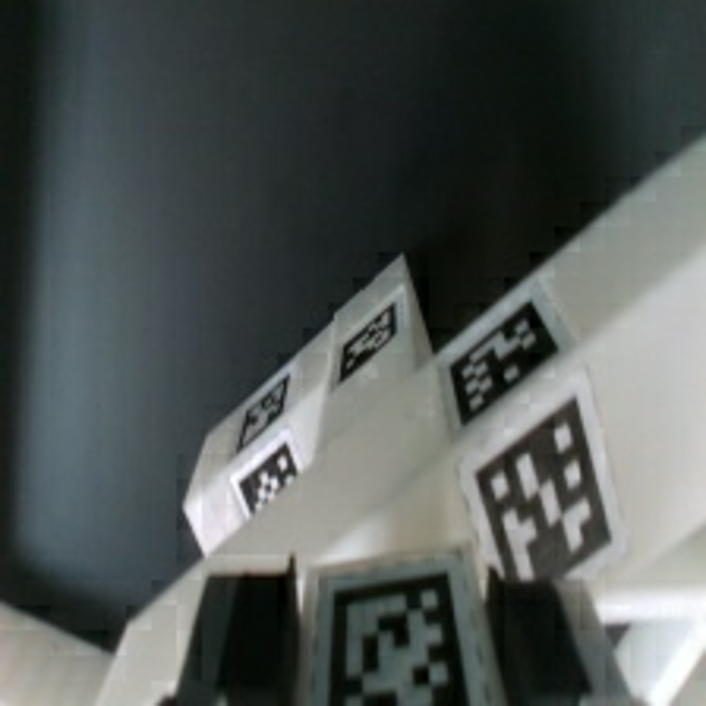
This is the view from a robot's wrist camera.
Estimate, in the real 3D scene, the distance from the spot at pixel (509, 200) to the spot at pixel (193, 335).
=> Approximately 12.4 centimeters
Of the spot at pixel (635, 83) and the spot at pixel (578, 241), which has the smaller depth?
=> The spot at pixel (578, 241)
What's the z-distance of the spot at pixel (509, 200) from the camera?
=> Approximately 18.3 centimeters
Say how far the spot at pixel (263, 319) is from the spot at pixel (578, 241).
=> Approximately 12.0 centimeters
Say how far the spot at pixel (17, 338) is from the spot at pixel (635, 83).
=> Approximately 24.0 centimeters
What's the depth of the spot at pixel (17, 338) in this frame?
=> Approximately 20.0 centimeters
What's the distance to the spot at pixel (263, 319) from the camera position?
=> Approximately 19.5 centimeters
Camera-to-spot at pixel (184, 67) range?
=> Approximately 17.8 centimeters
